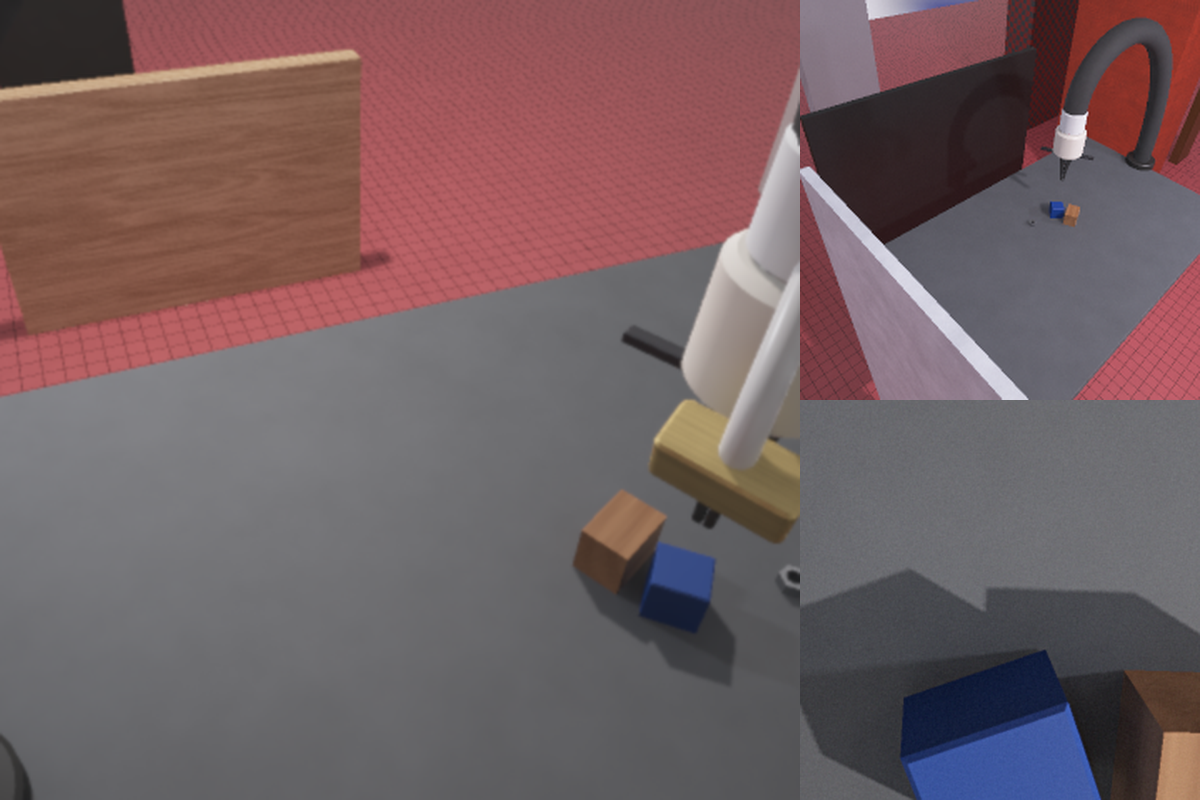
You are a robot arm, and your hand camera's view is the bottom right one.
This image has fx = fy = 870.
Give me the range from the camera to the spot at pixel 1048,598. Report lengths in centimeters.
Approximately 18.7 centimeters
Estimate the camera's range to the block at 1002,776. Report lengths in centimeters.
Approximately 16.1 centimeters
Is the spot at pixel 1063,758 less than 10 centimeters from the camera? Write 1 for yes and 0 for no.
0
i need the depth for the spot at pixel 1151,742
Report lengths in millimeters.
Approximately 169 millimeters
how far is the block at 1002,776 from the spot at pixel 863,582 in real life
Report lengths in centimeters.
Approximately 5.1 centimeters
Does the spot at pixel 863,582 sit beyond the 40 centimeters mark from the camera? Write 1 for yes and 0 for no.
0
